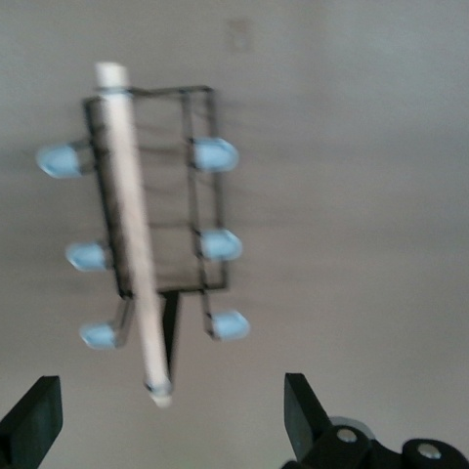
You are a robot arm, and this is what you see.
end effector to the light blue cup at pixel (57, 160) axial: 104 millimetres
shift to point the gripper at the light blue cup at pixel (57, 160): left: 87 millimetres, up: 107 millimetres
